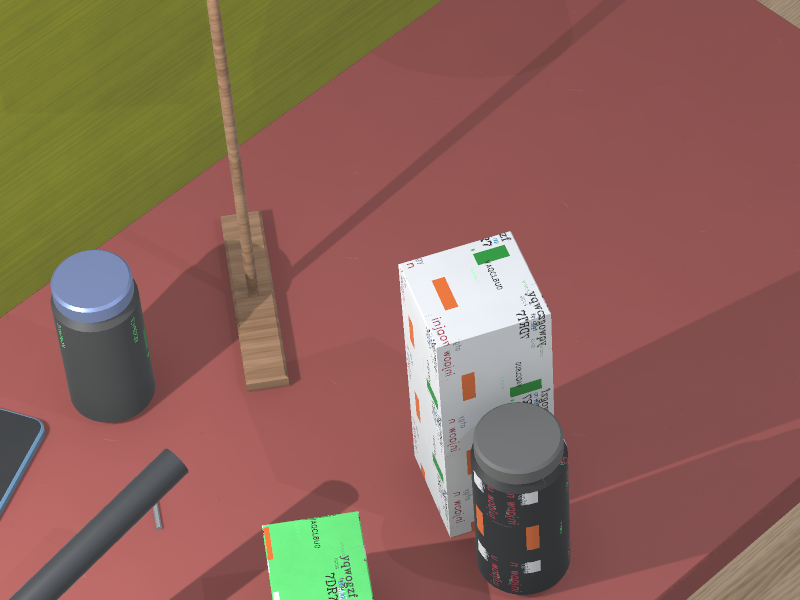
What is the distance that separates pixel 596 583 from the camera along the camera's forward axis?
2.217 metres

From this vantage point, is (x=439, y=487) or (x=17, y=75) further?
(x=17, y=75)

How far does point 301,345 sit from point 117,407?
0.473 ft

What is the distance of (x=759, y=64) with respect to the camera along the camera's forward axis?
98.91 inches

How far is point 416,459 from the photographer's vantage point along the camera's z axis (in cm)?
228.9

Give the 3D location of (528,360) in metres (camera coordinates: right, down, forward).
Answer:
(0.083, 0.039, 2.130)

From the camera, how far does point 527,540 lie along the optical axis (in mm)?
2159

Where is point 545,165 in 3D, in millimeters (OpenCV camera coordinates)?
(108, -100, 2459)

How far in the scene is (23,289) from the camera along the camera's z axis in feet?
8.974

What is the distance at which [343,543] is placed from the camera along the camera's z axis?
7.074 ft

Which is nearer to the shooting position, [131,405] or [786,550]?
[131,405]

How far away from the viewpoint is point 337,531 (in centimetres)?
216.2

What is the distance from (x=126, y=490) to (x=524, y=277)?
292 mm

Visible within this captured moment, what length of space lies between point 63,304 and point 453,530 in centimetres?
30.4

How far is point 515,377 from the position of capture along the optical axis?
84.20 inches

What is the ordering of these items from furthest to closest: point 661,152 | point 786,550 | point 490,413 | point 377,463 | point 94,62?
point 786,550
point 94,62
point 661,152
point 377,463
point 490,413

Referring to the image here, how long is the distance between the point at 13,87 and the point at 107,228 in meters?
0.227
